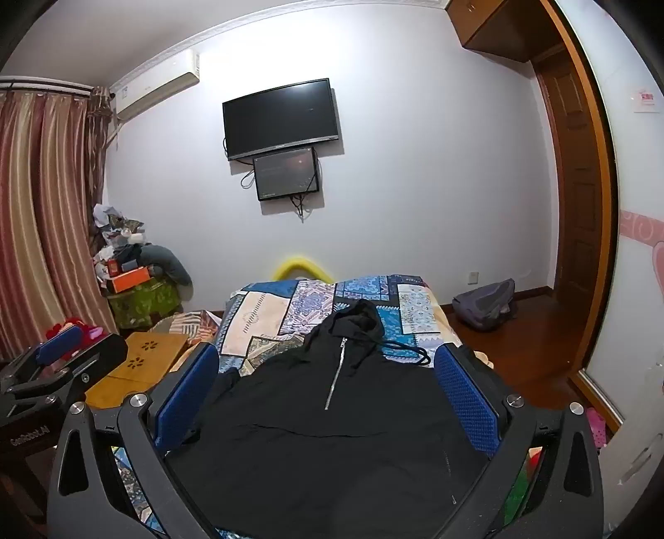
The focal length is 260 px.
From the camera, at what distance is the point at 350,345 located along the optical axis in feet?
1.944

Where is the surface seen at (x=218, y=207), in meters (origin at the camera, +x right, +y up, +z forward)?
(-0.730, 0.465, 1.622)

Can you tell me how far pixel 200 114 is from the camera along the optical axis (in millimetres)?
1409

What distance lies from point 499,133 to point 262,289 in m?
1.880

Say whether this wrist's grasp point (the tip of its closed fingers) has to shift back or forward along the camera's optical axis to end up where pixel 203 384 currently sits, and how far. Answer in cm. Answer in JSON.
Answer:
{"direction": "back", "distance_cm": 3.7}

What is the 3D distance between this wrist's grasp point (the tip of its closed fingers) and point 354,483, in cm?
27.3

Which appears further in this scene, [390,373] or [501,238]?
[501,238]

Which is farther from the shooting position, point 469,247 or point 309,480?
point 469,247

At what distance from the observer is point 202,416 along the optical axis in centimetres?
43.2

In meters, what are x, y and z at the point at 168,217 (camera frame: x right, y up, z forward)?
(-1.176, 0.432, 1.655)

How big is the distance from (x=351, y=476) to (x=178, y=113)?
2.174 m

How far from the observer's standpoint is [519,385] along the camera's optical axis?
0.900 metres

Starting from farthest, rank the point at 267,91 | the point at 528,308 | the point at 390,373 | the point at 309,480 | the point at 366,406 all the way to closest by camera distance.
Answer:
the point at 528,308 > the point at 267,91 > the point at 390,373 > the point at 366,406 > the point at 309,480

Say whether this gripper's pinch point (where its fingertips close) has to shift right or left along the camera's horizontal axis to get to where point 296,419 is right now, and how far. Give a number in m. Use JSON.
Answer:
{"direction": "left", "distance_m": 0.051}

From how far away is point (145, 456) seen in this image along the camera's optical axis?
0.042 metres

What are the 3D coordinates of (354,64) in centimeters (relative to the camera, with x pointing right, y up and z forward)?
(19.8, 138.3, 126.1)

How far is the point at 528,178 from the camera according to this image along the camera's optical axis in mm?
1388

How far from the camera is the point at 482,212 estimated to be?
1.514 meters

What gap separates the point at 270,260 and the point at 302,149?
764mm

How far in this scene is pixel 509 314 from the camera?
4.771ft

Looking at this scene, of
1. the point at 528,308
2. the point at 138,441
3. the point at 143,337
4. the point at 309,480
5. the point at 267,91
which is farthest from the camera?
the point at 528,308

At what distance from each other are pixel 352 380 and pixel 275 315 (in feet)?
1.406

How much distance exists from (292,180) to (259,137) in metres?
0.362

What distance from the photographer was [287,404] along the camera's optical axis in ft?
1.483

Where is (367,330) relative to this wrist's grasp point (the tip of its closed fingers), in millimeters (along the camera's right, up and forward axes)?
(115, -114, 549)

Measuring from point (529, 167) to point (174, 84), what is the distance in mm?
2741

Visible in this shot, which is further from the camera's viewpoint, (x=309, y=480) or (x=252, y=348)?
(x=252, y=348)
